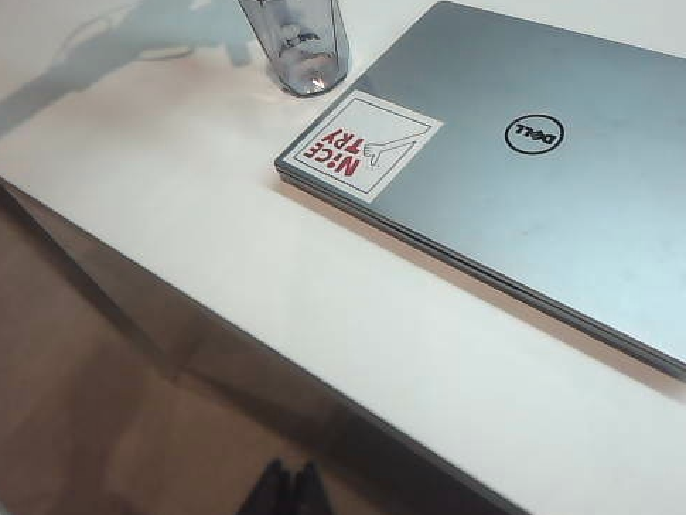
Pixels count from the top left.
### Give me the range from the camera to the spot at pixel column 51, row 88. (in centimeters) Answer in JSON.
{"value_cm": 67.5}

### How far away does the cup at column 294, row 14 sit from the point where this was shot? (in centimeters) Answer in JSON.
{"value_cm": 49.0}

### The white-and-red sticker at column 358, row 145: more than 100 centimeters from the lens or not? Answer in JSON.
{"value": false}

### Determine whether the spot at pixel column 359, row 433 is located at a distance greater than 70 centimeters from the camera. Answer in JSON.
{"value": true}

